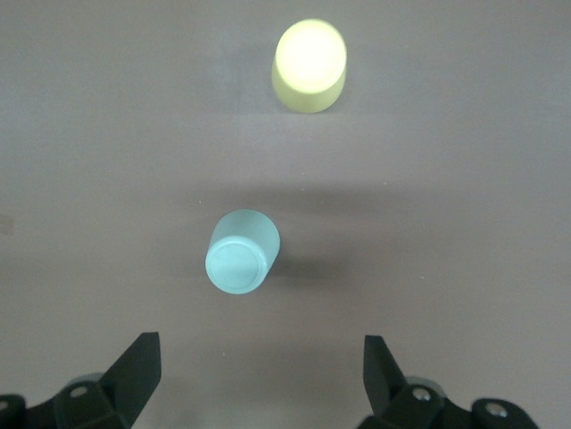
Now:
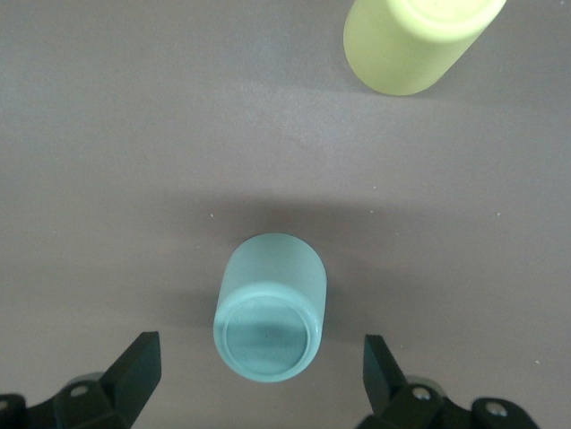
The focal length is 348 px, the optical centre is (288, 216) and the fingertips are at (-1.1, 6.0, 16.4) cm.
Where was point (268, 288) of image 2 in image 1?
[233, 239]
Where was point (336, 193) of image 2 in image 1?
[279, 179]
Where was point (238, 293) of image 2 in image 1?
[217, 244]
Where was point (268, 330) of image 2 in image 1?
[236, 263]
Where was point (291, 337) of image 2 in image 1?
[250, 266]
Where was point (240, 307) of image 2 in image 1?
[219, 251]
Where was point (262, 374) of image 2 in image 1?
[235, 289]
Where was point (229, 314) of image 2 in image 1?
[213, 256]
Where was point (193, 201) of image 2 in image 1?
[186, 193]
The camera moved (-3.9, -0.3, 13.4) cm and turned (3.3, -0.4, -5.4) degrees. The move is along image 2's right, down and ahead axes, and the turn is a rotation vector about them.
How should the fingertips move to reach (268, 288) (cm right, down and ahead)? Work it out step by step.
Same point in image 1: (233, 239)
Lens distortion: small
With the camera's turn undone = (233, 239) rotated by (-3.3, 0.4, 5.4) degrees = (232, 254)
Shift in x = 232 - 268 = -36 px
Pixels from centre = 232 - 288 = -56 px
Depth = (focal length · move right - pixels from centre · move ahead) / shift = (348 · (-3.9) - (-56) · 13.4) / (-36) = (-1357.2 - (-750.4)) / (-36) = -606.8 / (-36) = 16.9 cm
Right of the camera = (x - centre x) · depth / focal length = (268 - 288) · 16.9 / 348 = -1.0 cm
Down from the camera = (y - centre y) · depth / focal length = (288 - 216) · 16.9 / 348 = 3.5 cm
Offset = (right, down, depth) - fingertips = (-1.0, 3.5, 16.9) - (-1.1, 6.0, 16.4) = (0.1, -2.5, 0.5) cm
Is that point where the fingertips would close? no
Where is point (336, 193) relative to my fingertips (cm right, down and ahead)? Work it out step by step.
Same point in image 1: (279, 179)
Lens distortion: small
With the camera's turn undone = (279, 179) rotated by (-3.3, 0.4, 5.4) degrees = (284, 199)
Shift in x = 284 - 336 = -52 px
Pixels from centre = 284 - 288 = -4 px
Depth = (focal length · move right - pixels from centre · move ahead) / shift = (348 · (-3.9) - (-4) · 13.4) / (-52) = (-1357.2 - (-53.6)) / (-52) = -1303.6 / (-52) = 25.1 cm
Right of the camera = (x - centre x) · depth / focal length = (336 - 288) · 25.1 / 348 = 3.5 cm
Down from the camera = (y - centre y) · depth / focal length = (193 - 216) · 25.1 / 348 = -1.7 cm
Offset = (right, down, depth) - fingertips = (3.5, -1.7, 25.1) - (-1.1, 6.0, 16.4) = (4.6, -7.7, 8.7) cm
Is that point where the fingertips would close? no
